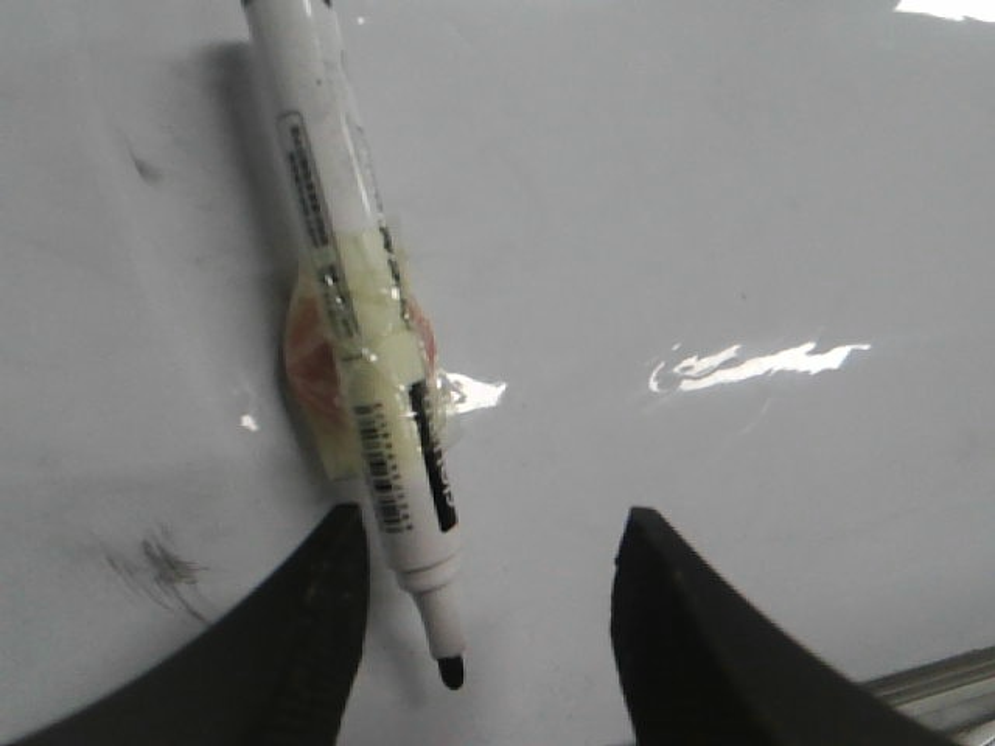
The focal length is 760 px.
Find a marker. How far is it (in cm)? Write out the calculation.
Location: (389, 387)
Edges: (334, 348), (413, 327)
Size in the image = sqrt((413 - 334)**2 + (348 - 327)**2) = 82 px
Actual size ~ 1.5 cm
Distance = focal length * actual size / size in the image = 760 * 1.5 / 82 = 13.9 cm
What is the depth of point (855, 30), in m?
0.214
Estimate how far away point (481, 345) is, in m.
0.172
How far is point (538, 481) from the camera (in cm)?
17.8
